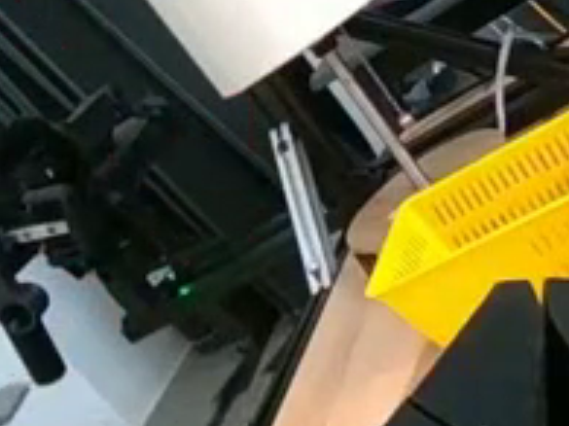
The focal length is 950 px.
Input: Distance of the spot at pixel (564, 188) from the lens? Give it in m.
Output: 0.566 meters.
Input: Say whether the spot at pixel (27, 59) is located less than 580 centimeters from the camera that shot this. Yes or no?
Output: Yes.
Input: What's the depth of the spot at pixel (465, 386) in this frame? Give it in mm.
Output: 77 millimeters.
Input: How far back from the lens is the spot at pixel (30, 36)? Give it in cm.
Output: 314.7 centimeters.
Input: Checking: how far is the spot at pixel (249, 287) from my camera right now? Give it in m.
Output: 0.931 meters.
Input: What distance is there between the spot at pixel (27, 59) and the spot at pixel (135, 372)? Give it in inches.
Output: 45.5 inches.
